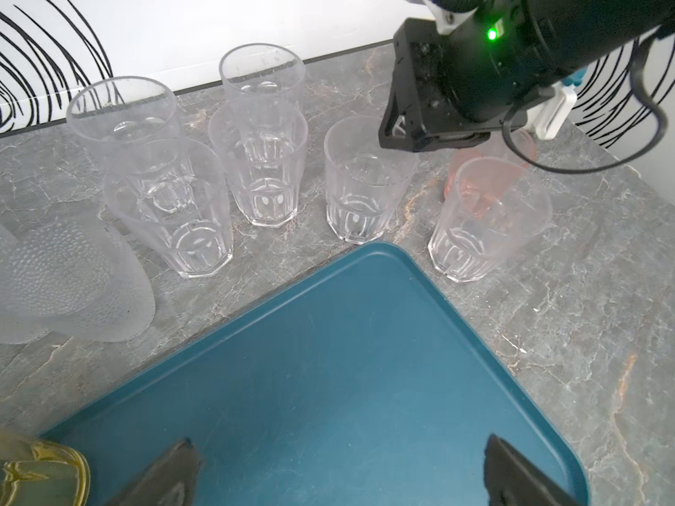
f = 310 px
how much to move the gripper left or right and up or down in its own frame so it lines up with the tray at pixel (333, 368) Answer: 0.005 m to the left and 0.094 m down
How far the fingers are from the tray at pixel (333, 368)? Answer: 0.168 m
